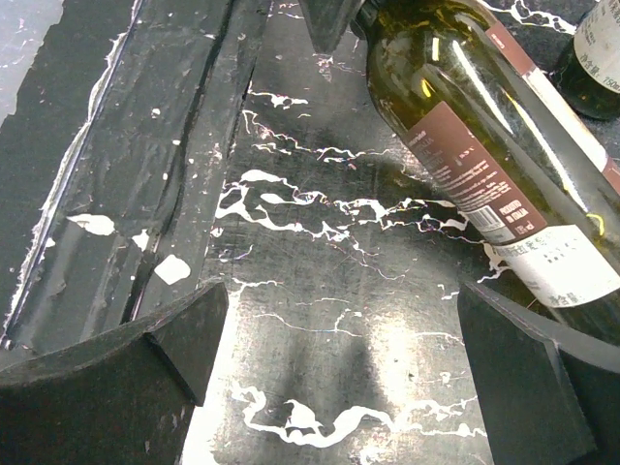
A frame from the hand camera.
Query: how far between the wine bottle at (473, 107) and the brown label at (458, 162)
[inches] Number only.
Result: 1.0
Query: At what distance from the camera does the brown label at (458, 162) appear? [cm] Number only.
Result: 20.4
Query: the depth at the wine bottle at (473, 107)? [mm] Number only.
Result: 192
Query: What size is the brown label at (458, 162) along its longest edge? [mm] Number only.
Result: 77
